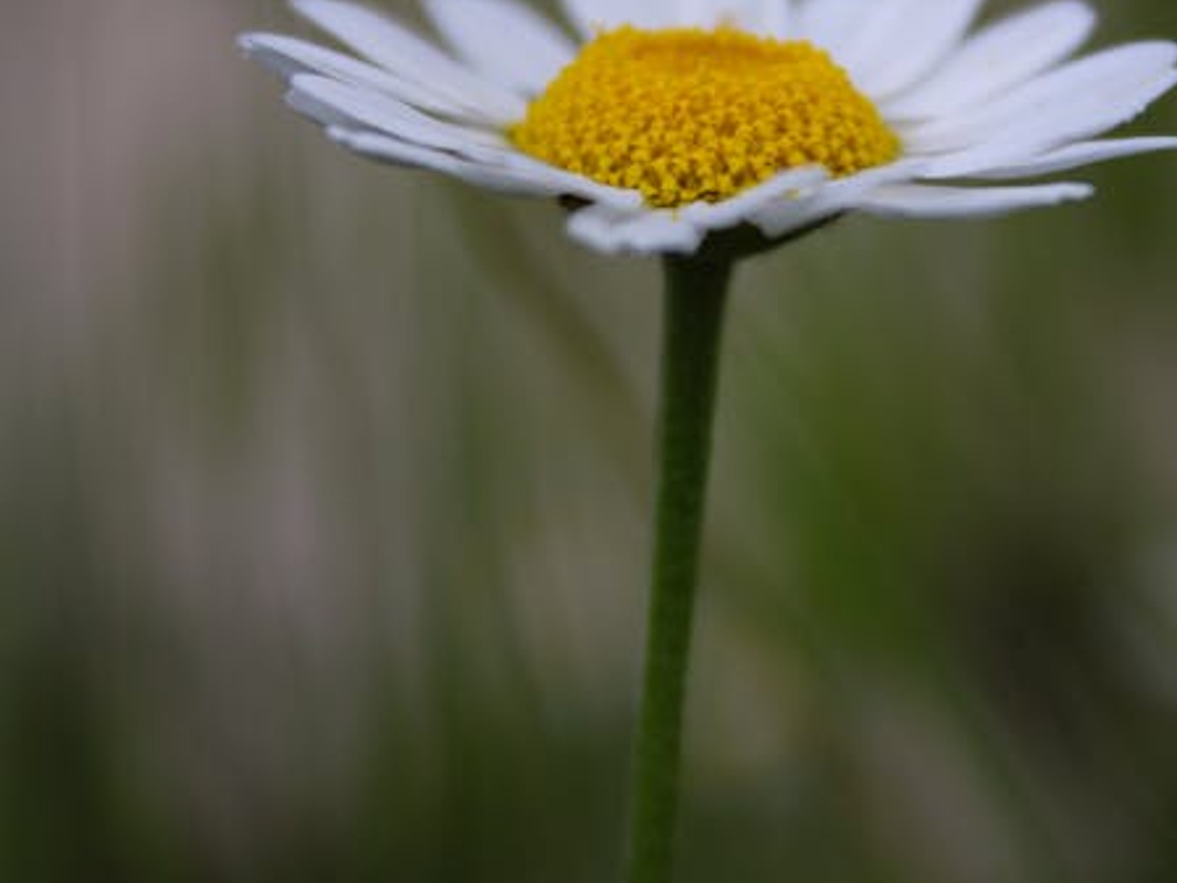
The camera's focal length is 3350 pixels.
1. So how long's the pollen disc florets (cm)?
1.3cm
2. For this image, determine the depth of the white petal at (484, 166). In cm, please.
10.6cm
3. dist the daisy flower at (731, 90) to the pollen disc florets at (700, 114) (cm)?
0.2cm
